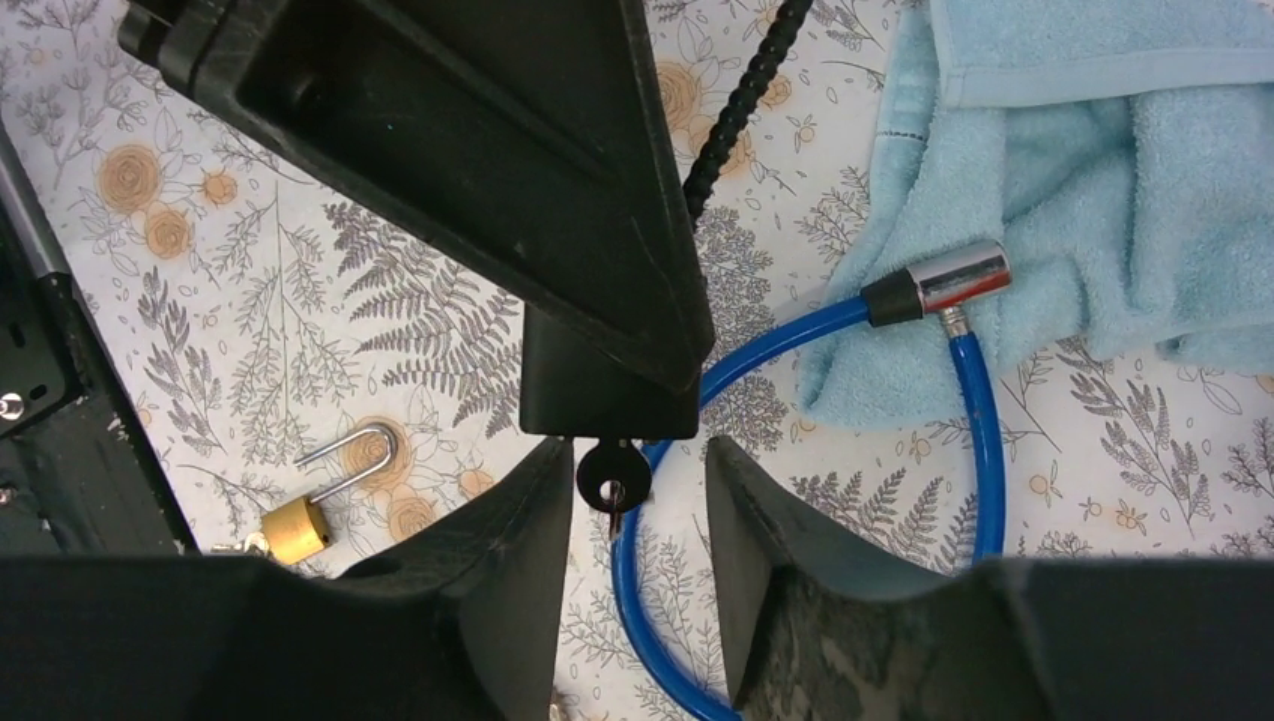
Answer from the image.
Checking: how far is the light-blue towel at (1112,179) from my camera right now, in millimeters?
About 274 mm
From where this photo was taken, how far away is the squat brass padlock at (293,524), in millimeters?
About 330 mm
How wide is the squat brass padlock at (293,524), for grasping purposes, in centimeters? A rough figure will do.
About 3 cm
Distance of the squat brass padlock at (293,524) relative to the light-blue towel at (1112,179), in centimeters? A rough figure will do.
About 42 cm
